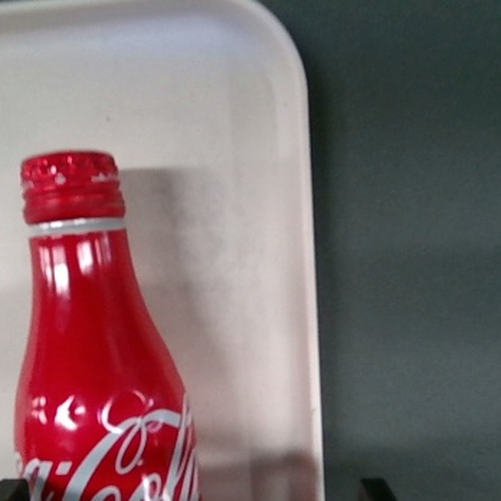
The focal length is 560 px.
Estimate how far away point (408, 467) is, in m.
0.192
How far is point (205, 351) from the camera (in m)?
0.192
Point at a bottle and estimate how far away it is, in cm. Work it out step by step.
Position in the image: (105, 445)
Endpoints: (16, 412), (185, 391)
Size in the image = √((185 - 16)² + (412 - 391)²) = 170 px
Actual size ≈ 4.6 cm
Depth = focal length × actual size / size in the image = 560 × 4.6 / 170 = 15.2 cm
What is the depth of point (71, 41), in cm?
18.4
